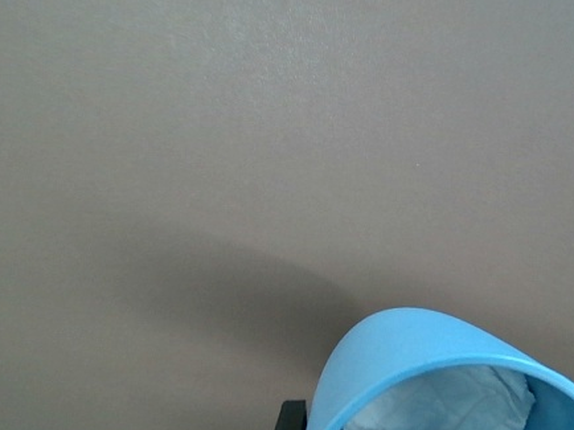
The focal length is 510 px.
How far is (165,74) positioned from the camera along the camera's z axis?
9.96 inches

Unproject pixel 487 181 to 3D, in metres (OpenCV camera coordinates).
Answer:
(0.100, -0.017, 0.249)

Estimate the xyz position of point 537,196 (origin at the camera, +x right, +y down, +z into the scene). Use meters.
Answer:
(0.127, -0.010, 0.248)

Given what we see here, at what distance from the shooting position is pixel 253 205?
256 mm

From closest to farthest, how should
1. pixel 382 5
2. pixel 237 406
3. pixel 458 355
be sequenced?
pixel 458 355 → pixel 382 5 → pixel 237 406

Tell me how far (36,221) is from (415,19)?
8.19 inches

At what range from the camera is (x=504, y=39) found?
9.54 inches

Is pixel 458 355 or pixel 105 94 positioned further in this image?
pixel 105 94

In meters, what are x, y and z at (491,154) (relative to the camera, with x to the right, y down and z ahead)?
(0.102, -0.030, 0.247)

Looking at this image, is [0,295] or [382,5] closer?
[382,5]

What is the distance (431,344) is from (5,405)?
9.49 inches

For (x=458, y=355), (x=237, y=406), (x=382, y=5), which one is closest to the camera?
(x=458, y=355)

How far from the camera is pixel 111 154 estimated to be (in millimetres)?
258

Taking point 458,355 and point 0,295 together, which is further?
point 0,295

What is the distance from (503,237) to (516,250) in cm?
1.0

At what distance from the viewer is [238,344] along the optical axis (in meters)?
0.26

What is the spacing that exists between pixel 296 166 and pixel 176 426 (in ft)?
0.49

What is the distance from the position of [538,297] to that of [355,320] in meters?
0.10

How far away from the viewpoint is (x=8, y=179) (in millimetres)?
261

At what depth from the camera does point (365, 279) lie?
0.26 m

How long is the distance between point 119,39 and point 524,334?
24.8cm

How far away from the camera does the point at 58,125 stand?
25.8cm

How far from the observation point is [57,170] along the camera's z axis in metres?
0.26
